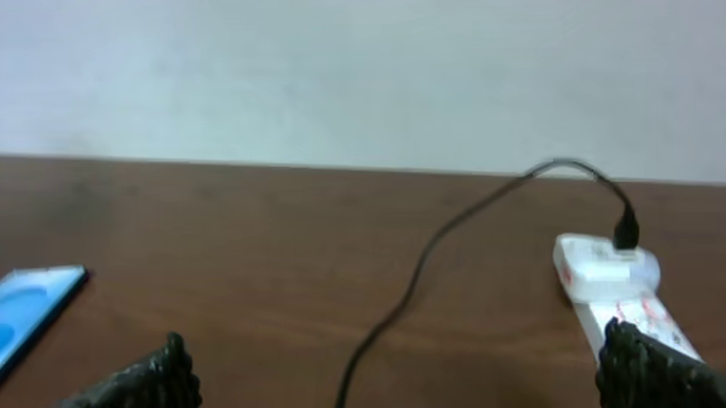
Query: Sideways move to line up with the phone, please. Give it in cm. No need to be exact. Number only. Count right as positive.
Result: -32
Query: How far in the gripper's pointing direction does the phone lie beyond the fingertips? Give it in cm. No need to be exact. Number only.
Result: 23
